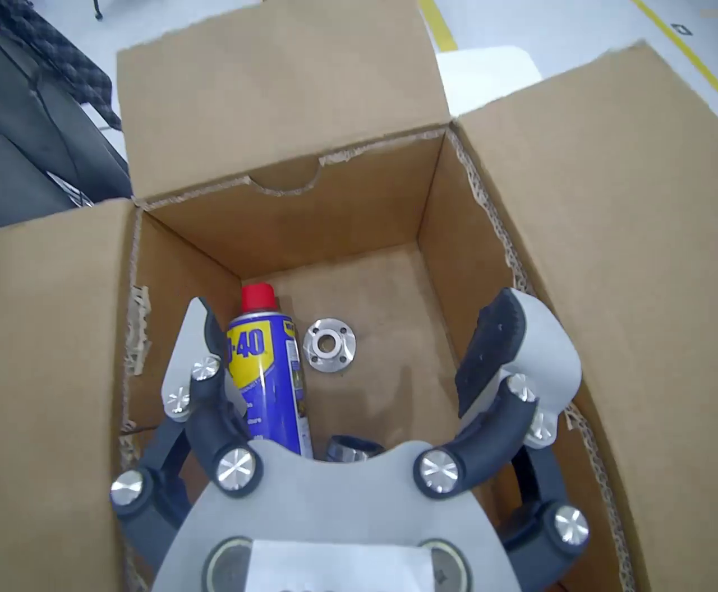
Question: Measure how far the round metal flange at [331, 343] and the blue-and-yellow spray can at [263, 370] are from each other. Answer in inches.
Answer: Approx. 3.1 inches.

Question: Can you tell how far the blue-and-yellow spray can at [263, 370] is from the camera in inches?
Answer: Approx. 8.8 inches.

Question: What distance separates the round metal flange at [331, 343] from the camera in inches?
Answer: Approx. 11.1 inches.

Question: Need depth of pixel [226, 320] from the camera. Answer in inches.
Answer: Approx. 10.6 inches.

